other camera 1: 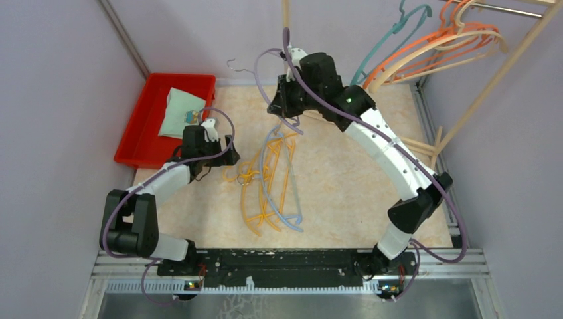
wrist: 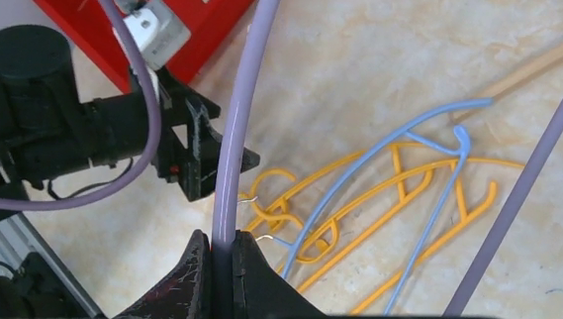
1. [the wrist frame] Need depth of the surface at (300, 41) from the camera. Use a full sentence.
From where the picture was taken, the surface at (300, 41) is about 527 mm away.
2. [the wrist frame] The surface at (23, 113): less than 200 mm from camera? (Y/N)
N.
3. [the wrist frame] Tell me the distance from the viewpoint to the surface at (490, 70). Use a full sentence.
The range from the camera to the surface at (490, 70) is 453 mm.
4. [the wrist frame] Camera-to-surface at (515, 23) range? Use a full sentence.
The surface at (515, 23) has a depth from the camera of 454 mm.
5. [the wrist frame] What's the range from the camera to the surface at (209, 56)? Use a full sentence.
The camera is separated from the surface at (209, 56) by 562 mm.
